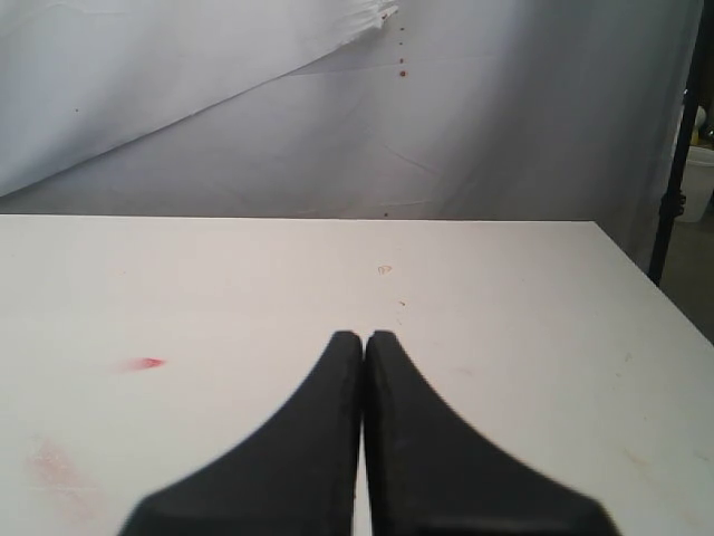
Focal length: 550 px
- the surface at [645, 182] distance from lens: 103.9 cm
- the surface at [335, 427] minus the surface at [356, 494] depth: -27.4 cm
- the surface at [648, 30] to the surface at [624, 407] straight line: 74.6 cm
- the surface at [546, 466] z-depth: 37.2 cm
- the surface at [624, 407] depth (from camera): 42.4 cm
